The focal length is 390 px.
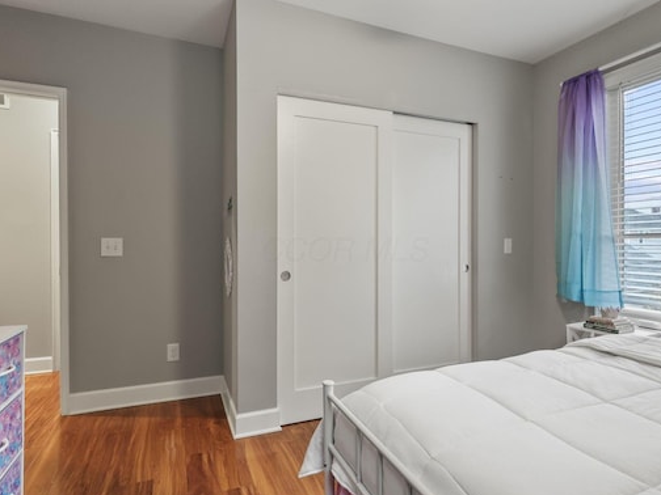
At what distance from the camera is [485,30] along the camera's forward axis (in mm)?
2714

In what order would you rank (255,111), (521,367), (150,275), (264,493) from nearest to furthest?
(521,367), (264,493), (255,111), (150,275)

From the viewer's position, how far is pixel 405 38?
108 inches

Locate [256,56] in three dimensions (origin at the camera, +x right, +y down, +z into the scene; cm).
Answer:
(-43, -113, 233)

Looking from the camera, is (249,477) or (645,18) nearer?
(249,477)

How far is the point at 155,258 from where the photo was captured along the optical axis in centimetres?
281

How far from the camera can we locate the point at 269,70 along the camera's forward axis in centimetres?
236

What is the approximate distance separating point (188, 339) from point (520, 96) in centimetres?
326

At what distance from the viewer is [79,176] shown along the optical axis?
2631 mm

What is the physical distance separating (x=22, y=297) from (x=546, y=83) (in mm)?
4633

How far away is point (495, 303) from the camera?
10.2 ft

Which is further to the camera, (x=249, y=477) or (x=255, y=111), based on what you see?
(x=255, y=111)

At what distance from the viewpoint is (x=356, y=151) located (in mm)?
2619

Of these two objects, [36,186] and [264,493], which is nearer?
[264,493]

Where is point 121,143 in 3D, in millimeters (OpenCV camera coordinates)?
(-1418, -710, 2720)

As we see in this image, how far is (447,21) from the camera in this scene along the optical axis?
2598 mm

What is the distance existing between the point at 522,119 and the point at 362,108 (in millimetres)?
1498

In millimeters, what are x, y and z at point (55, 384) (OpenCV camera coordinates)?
(-2151, 1076, 3156)

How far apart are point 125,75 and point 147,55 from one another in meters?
0.21

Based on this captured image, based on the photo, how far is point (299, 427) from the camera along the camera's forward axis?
95.3 inches

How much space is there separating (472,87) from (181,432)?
314cm

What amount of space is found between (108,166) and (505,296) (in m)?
3.11

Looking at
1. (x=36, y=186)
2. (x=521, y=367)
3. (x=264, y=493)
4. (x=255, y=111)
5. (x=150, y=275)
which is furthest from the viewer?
(x=36, y=186)
